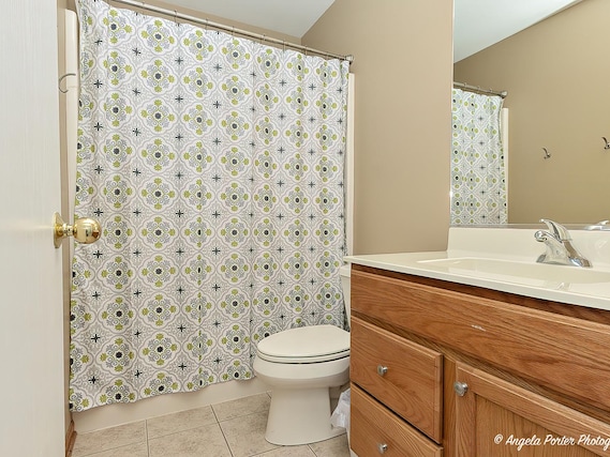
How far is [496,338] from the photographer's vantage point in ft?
2.49

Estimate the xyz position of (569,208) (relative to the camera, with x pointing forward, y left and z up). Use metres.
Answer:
(1.16, -0.84, 0.07)

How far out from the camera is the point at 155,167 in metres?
1.77

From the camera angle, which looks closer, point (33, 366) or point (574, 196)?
point (33, 366)

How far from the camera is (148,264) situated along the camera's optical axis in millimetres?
1762

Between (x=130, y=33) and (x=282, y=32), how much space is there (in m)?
1.35

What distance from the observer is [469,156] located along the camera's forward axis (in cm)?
149

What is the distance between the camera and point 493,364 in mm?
768

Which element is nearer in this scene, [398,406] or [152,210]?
[398,406]

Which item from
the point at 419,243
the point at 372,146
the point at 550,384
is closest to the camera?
the point at 550,384

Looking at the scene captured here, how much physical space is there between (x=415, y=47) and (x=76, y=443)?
2.33 m

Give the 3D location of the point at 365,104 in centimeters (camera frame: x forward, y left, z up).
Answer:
(210, -34, 71)

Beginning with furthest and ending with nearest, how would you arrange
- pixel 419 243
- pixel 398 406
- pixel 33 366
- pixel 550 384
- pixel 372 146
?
pixel 372 146
pixel 419 243
pixel 398 406
pixel 550 384
pixel 33 366

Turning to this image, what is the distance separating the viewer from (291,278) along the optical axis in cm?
208

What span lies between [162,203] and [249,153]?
1.69 feet

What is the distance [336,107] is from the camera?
215 centimetres

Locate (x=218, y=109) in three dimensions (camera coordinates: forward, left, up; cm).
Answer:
(189, 45, 61)

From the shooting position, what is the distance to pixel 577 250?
3.60ft

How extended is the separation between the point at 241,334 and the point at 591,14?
1.92m

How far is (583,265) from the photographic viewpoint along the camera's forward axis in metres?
1.05

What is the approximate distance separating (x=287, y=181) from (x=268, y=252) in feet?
1.35

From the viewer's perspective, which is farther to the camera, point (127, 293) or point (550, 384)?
point (127, 293)

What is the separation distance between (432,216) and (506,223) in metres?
0.32
